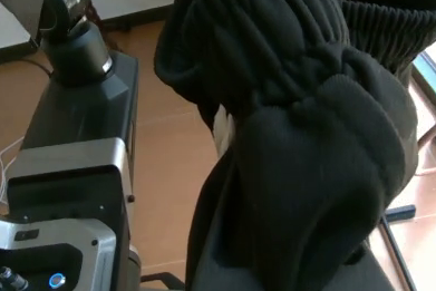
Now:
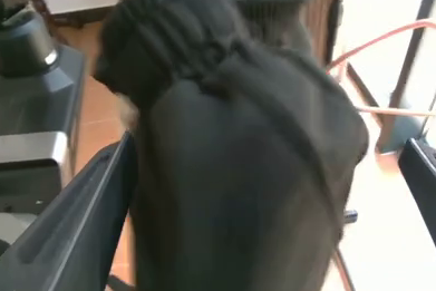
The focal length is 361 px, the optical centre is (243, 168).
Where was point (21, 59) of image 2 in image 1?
[80, 69]
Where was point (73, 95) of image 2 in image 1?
[128, 101]
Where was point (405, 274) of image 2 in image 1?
out of view
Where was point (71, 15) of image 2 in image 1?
[121, 19]
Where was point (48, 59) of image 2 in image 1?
[104, 67]
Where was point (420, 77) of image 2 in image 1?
out of view
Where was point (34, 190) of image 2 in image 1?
[97, 195]
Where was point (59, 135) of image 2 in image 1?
[118, 141]
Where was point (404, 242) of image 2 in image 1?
out of view
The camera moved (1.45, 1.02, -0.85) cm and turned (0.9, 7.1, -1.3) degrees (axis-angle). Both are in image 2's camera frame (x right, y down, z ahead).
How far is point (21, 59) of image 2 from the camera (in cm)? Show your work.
In image 1: (80, 69)
Lens distortion: small
With the camera's turn undone = (80, 69) rotated by (-0.9, -7.1, 1.3) degrees = (26, 64)
Disparity in x = 26 - 21 = 5 px, too small to triangulate
Depth by eye ≈ 50.1 cm
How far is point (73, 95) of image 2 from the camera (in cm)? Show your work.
In image 1: (128, 101)
Lens distortion: small
With the camera's turn undone = (128, 101) rotated by (-0.9, -7.1, 1.3) degrees = (78, 100)
Disparity in x = 78 - 73 = 5 px, too small to triangulate
Depth by eye ≈ 51.9 cm
